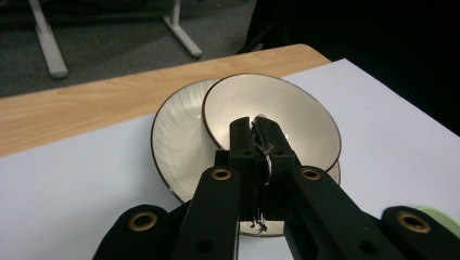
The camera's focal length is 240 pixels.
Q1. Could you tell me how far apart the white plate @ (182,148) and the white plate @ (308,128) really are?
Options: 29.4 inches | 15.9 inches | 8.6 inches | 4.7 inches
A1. 4.7 inches

